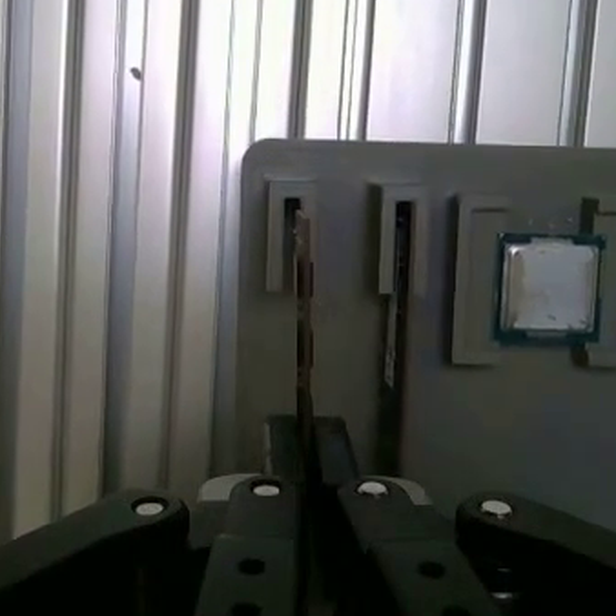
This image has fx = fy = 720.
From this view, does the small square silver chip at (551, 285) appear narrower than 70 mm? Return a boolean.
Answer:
True
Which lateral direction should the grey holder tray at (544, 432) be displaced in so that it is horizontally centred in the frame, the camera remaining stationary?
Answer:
Left.
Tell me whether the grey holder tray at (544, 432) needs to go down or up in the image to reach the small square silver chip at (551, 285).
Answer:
Up.
